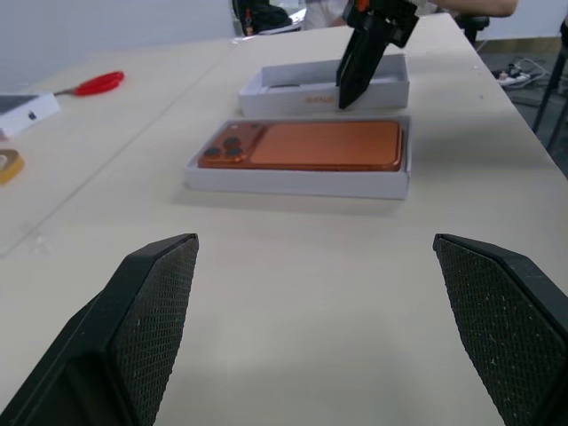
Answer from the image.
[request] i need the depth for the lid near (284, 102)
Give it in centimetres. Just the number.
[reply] 37.1
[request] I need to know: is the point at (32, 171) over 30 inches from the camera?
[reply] No.
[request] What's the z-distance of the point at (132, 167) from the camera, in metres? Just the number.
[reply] 0.333
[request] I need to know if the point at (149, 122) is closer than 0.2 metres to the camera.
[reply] No.
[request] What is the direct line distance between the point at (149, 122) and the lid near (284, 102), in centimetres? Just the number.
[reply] 16.9
